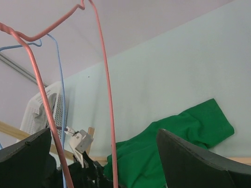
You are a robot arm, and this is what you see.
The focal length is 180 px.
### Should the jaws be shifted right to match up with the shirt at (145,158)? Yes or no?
Yes

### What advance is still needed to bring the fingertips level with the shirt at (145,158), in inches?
5.0

